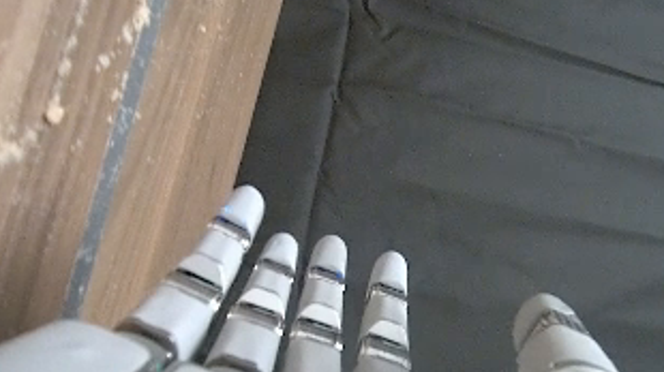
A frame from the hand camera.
Check whether the point at (86, 35) lies at a greater depth than the point at (350, 60). Return a boolean.

False

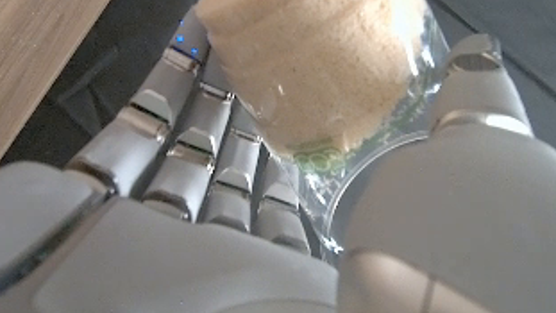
Check whether the point at (47, 25) lies at a greater depth than the point at (533, 40). Return a boolean.

False

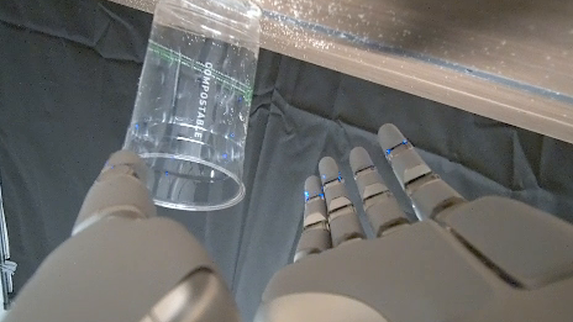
Check whether the point at (492, 26) lies at a greater depth than the point at (121, 123). Return a boolean.

False

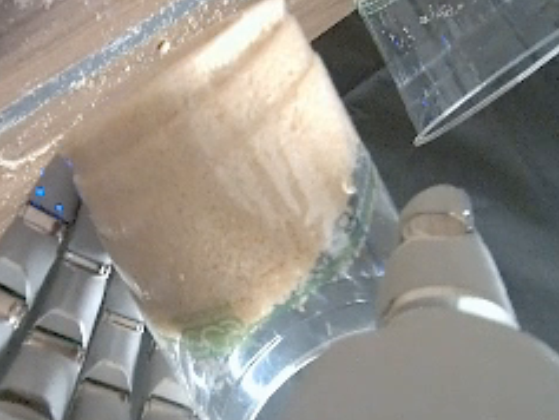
Check whether the point at (173, 3) lies at a greater depth than the point at (496, 133). Return a boolean.

False

